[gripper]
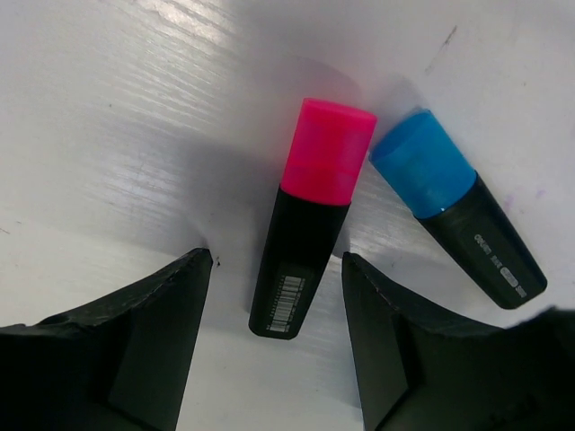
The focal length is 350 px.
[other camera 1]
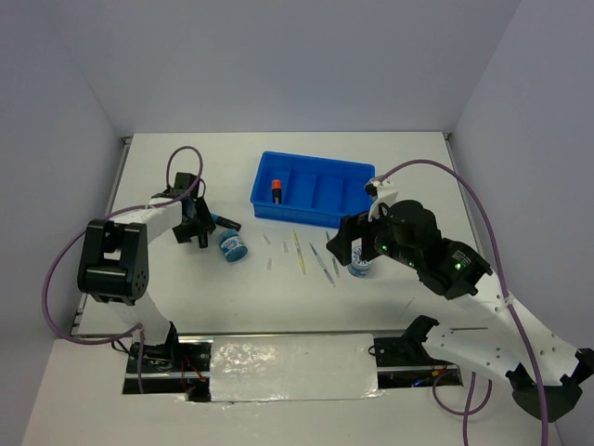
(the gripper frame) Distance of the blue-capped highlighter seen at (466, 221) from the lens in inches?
5 inches
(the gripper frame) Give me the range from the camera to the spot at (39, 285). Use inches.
6 inches
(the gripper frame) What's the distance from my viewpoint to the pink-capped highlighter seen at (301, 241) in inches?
5 inches
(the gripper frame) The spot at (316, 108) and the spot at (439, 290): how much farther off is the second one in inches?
2 inches
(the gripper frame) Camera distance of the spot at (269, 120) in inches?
5 inches
